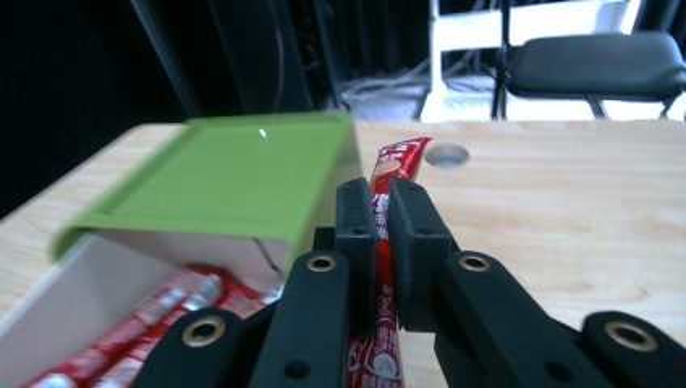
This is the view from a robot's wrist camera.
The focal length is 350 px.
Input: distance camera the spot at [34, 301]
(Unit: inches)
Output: Approx. 6.9 in.
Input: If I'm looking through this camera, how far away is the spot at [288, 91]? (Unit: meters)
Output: Approx. 1.570 m.
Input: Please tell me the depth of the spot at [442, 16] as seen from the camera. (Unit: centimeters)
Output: Approx. 164.1 cm.
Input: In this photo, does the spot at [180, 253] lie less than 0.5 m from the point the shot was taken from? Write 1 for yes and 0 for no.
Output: 1
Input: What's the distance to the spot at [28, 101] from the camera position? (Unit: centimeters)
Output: Approx. 94.8 cm.
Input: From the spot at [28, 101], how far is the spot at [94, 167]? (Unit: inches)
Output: Approx. 25.8 in.
